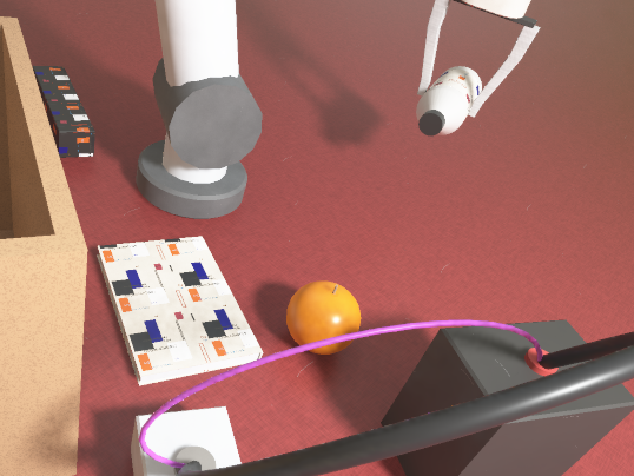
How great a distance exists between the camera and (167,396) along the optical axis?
1.558ft

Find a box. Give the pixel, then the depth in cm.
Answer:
(65,112), 71.0 cm

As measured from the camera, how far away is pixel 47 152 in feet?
1.068

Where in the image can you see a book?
(174, 309)

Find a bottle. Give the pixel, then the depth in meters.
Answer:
(448, 101), 0.745 meters

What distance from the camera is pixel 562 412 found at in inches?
16.28

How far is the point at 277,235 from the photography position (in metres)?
0.701

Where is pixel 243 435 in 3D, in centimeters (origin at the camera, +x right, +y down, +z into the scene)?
(-6.2, 16.5, 46.9)

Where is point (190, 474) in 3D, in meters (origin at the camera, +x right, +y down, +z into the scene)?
(-0.065, 0.122, 0.284)

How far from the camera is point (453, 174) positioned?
968mm

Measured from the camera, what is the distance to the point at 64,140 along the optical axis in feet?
2.238

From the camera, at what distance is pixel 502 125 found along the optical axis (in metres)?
1.211

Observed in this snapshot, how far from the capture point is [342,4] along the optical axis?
5.333ft

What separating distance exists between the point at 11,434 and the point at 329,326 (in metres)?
0.280

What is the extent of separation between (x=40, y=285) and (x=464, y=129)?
0.991 meters
